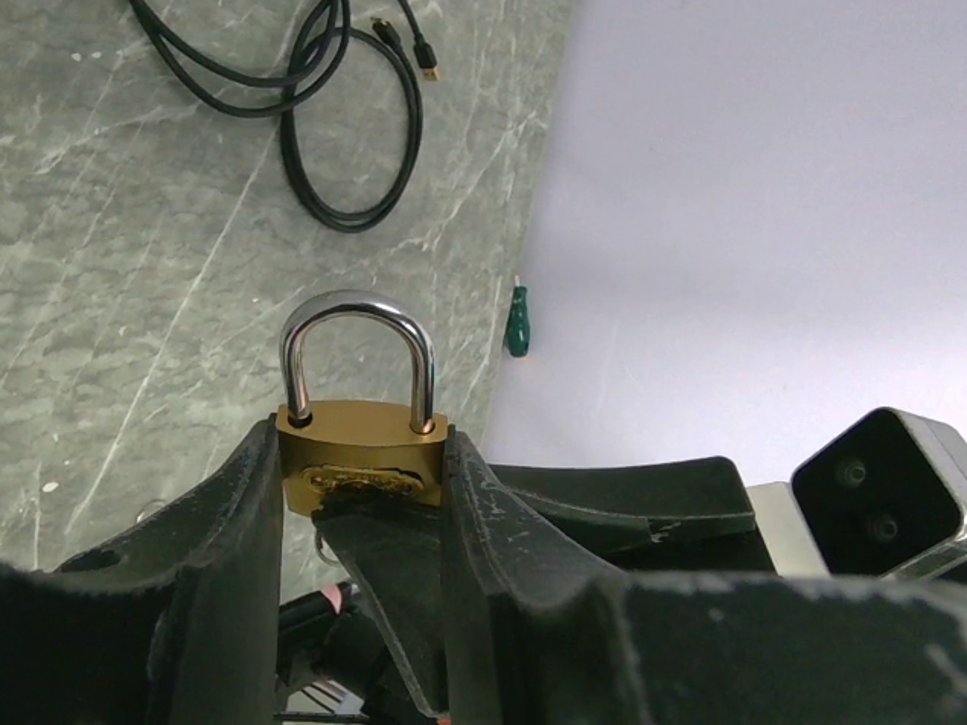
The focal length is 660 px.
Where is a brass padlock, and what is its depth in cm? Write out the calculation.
Position in the image: (358, 443)
Endpoints: (281, 406), (432, 394)
Apparent size = √((432 − 281)² + (406 − 394)²) = 151 px
True size ≈ 3.2 cm
Distance = focal length × true size / apparent size = 660 × 3.2 / 151 = 14.0 cm
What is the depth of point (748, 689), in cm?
3.1
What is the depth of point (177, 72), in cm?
36.1
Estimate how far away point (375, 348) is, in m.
0.574
